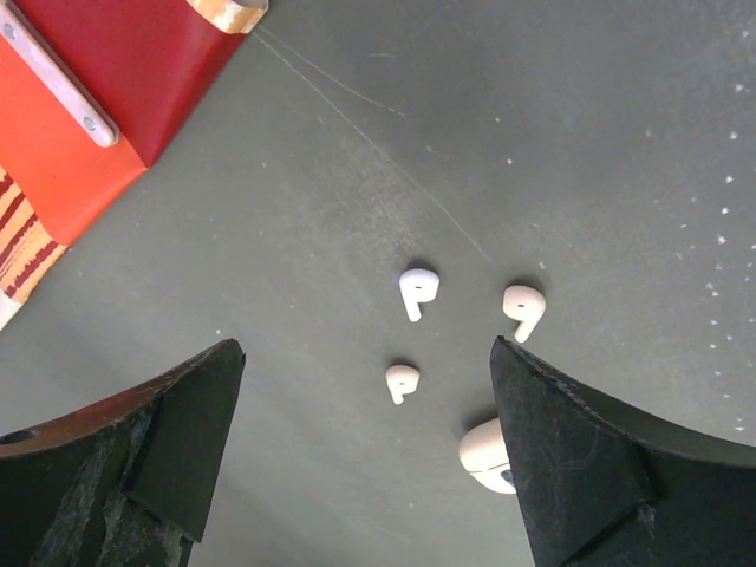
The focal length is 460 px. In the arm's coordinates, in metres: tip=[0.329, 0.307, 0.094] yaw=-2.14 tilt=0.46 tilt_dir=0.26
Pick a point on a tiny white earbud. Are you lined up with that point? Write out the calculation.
Tiny white earbud: at (403, 378)
Going straight down, the gripper lands at: (426, 247)
Error right in the image ≈ -0.006 m
Error up in the image ≈ -0.076 m
Image right, in the arm's axes = (cos(yaw), sin(yaw)) = (cos(-2.14), sin(-2.14)) = (-0.539, -0.842)
Image up, in the arm's axes = (-sin(yaw), cos(yaw)) = (0.842, -0.539)
Move = error right × image right + error up × image up = -0.006 × (-0.539, -0.842) + (-0.076) × (0.842, -0.539) = (-0.061, 0.046) m
Target = tip + move = (0.329, 0.307) + (-0.061, 0.046) = (0.268, 0.353) m
Distance to move = √((-0.061)² + 0.046²) = 0.076 m
Lined up (within 0.02 m)? 0.076 ≥ 0.02, so no
